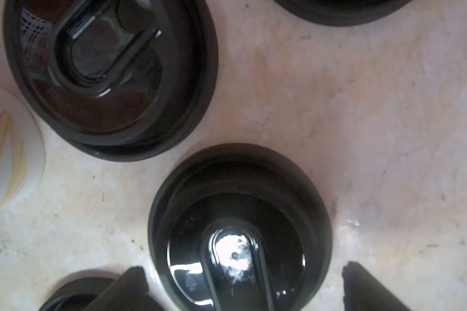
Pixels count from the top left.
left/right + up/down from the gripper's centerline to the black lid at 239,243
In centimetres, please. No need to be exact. left 0cm, up 1cm
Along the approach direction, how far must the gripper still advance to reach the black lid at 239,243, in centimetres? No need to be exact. approximately 1cm
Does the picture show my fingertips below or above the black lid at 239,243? below
